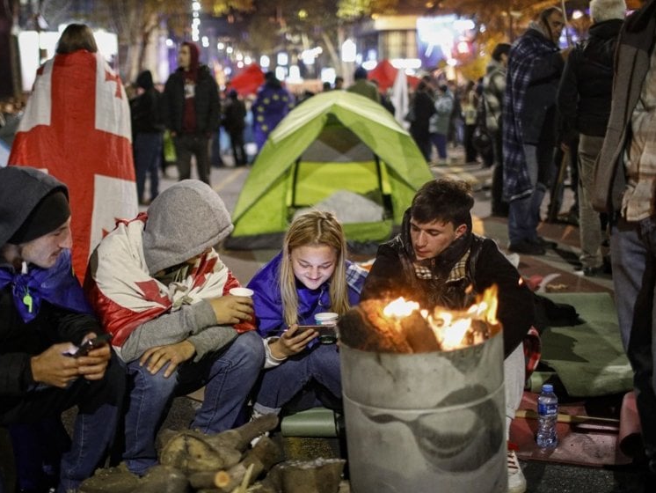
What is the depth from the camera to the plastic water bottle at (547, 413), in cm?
433.6
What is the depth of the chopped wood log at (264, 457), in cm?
388.3
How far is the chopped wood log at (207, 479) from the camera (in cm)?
358.4
